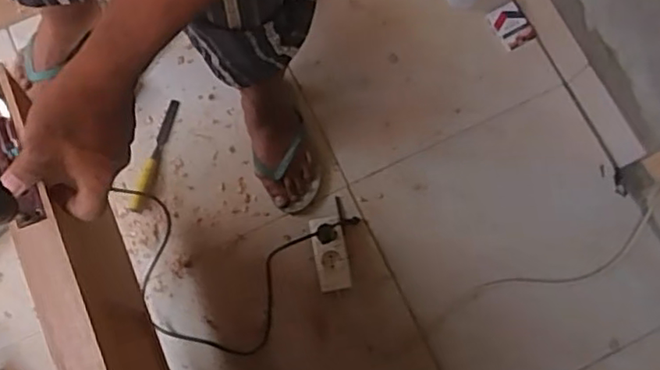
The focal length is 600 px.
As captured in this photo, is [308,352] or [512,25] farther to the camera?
[512,25]

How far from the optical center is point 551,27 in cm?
119.2

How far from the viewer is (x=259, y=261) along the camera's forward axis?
1.144m

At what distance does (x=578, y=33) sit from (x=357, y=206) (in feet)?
1.724

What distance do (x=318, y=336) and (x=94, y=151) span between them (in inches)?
29.97

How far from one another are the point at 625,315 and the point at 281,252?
64.5 centimetres

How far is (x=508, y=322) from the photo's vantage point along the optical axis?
1132mm

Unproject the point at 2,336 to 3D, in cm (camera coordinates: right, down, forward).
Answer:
(-60.7, 28.0, 111.3)

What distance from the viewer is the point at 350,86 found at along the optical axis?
1.244 m

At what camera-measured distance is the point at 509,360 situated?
1117mm

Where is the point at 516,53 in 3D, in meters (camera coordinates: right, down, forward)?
(0.383, -0.272, 1.245)

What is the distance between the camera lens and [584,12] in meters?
1.089

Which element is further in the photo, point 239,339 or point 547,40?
point 547,40

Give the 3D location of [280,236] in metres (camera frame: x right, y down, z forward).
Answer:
(-0.095, 0.098, 1.150)

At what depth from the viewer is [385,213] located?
1171 millimetres

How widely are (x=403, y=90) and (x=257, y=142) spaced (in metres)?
0.321

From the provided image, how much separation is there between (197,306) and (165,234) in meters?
0.151

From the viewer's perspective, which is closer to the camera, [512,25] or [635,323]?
[635,323]

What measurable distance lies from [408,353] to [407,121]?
1.468 ft

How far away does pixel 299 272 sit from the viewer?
1.148 m

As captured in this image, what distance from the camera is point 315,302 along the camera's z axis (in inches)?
45.18
